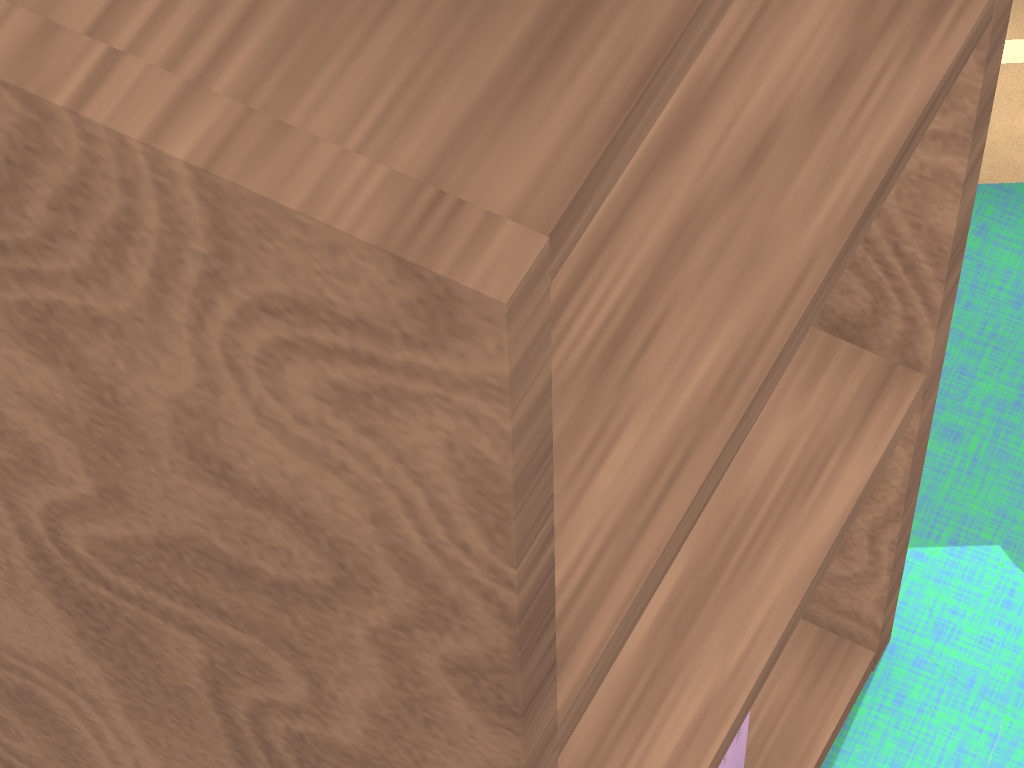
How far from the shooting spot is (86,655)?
2.232 ft

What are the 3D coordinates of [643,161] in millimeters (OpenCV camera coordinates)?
(31, -52, 694)

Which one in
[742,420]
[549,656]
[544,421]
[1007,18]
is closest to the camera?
[544,421]

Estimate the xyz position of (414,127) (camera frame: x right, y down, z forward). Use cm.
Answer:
(-1.6, -4.1, 47.6)

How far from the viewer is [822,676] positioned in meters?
1.020

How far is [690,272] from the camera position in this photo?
26.66 inches

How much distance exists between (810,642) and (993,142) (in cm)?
22.2

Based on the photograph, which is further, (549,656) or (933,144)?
(933,144)

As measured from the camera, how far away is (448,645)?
1.874 feet

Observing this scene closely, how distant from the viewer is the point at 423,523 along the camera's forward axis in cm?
53.4

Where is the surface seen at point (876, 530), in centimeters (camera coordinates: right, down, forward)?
(11.9, 4.8, 95.8)

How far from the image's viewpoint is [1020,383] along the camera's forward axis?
1.099 m

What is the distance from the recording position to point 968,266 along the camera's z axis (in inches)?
44.39

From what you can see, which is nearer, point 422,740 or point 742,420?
point 422,740

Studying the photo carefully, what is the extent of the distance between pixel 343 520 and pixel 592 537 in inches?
4.05

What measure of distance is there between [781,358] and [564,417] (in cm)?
5.3

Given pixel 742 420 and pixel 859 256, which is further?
pixel 859 256

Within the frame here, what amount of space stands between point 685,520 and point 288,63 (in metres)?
0.197

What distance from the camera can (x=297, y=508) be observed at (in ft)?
1.826

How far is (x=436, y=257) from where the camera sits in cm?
46.2

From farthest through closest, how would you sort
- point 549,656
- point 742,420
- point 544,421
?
point 742,420 > point 549,656 > point 544,421

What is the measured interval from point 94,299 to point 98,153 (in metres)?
0.050

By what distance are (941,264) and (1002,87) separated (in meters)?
0.290
